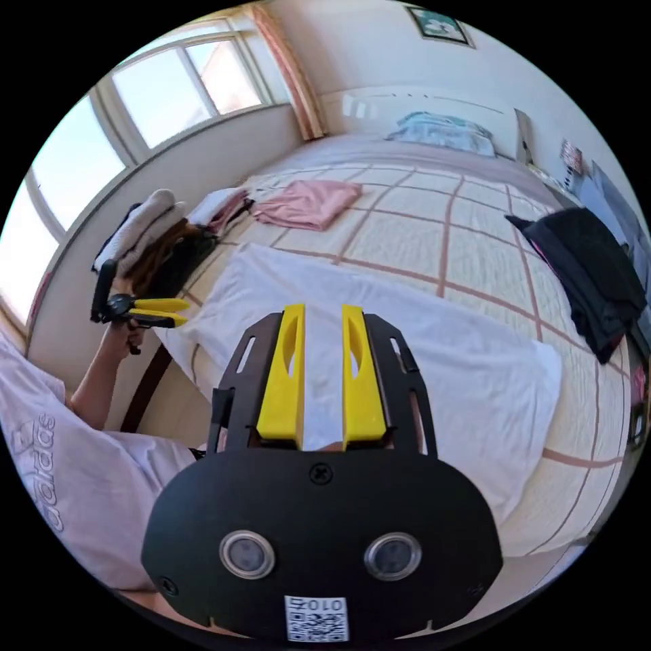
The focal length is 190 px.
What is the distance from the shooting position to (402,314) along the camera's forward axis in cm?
28.0

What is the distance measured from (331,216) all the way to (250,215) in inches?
15.11

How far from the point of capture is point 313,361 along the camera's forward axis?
0.939 feet

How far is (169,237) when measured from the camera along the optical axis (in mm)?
425

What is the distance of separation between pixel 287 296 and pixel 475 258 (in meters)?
0.396

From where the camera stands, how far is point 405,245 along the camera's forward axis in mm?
362

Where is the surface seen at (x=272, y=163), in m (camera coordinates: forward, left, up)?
(1.114, 0.420, 1.312)

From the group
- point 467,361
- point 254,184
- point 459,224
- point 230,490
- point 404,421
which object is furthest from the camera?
point 254,184

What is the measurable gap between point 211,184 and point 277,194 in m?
0.965

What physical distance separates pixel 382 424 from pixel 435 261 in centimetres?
36.7

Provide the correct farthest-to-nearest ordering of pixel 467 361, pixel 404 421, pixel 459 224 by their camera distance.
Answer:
pixel 459 224 > pixel 467 361 > pixel 404 421

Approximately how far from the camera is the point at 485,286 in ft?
0.893

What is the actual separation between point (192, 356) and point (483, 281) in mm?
637

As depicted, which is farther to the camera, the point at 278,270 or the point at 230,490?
the point at 278,270

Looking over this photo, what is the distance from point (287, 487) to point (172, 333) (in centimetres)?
59.4

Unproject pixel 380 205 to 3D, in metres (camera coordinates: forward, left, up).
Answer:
(0.461, -0.155, 0.360)

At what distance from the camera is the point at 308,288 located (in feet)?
1.157

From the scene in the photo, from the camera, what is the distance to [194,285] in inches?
19.30

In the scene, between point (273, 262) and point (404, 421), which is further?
point (273, 262)

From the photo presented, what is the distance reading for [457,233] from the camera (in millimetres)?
351

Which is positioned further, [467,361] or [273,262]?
[273,262]

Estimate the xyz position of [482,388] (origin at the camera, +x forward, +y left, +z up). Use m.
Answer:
(0.199, -0.210, -0.076)

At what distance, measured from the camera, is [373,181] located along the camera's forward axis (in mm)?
560
